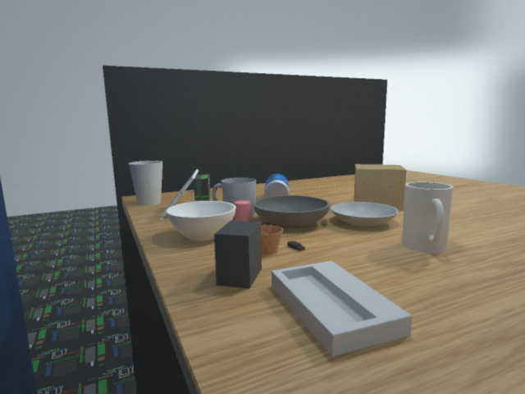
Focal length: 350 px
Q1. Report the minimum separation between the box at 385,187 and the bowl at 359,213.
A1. 4.8 cm

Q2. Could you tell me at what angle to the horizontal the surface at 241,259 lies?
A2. 90 degrees

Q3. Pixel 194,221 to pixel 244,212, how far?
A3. 15.5 cm

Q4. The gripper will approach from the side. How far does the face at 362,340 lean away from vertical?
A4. 0 degrees

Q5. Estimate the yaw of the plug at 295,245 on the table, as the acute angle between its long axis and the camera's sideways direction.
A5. 60 degrees

